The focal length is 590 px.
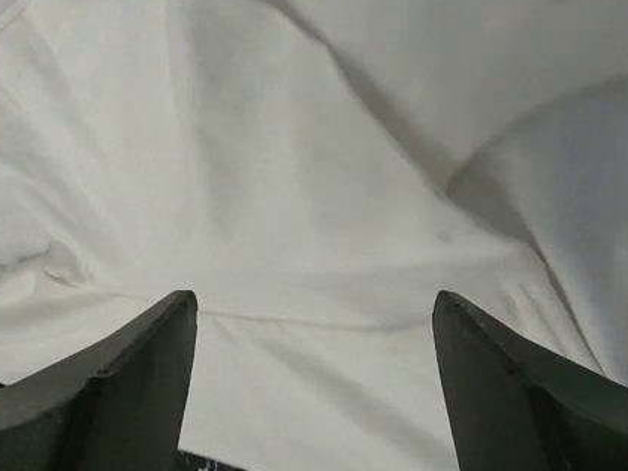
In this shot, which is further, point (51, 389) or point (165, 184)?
point (165, 184)

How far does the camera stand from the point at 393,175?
180 mm

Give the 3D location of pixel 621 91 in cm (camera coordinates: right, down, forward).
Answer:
(7.3, -3.4, 13.7)

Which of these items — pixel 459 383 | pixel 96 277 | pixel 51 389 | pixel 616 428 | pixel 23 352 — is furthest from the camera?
pixel 23 352

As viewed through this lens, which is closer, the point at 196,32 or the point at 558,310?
the point at 558,310

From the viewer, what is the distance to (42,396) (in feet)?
0.27

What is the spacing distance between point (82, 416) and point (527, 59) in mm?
127

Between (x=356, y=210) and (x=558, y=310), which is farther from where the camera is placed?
(x=356, y=210)

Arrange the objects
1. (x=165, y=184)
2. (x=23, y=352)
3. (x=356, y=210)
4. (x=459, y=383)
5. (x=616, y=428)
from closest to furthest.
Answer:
(x=616, y=428) → (x=459, y=383) → (x=356, y=210) → (x=165, y=184) → (x=23, y=352)

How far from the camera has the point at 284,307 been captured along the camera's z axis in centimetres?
23.1

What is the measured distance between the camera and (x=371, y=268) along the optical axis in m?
0.20

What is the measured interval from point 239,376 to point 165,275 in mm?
56

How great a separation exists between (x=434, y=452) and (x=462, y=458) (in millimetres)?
106

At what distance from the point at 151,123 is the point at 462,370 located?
15.5 centimetres

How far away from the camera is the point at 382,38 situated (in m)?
0.16

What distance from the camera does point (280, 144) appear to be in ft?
0.65

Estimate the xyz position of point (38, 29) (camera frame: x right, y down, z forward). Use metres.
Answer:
(-0.110, -0.083, 0.233)

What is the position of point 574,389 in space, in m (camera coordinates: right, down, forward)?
(0.038, 0.022, 0.084)

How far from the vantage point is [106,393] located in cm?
8.8

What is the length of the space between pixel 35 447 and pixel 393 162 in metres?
0.13

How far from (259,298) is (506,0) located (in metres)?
0.14

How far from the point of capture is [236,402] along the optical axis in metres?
0.28

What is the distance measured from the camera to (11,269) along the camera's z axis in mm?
325
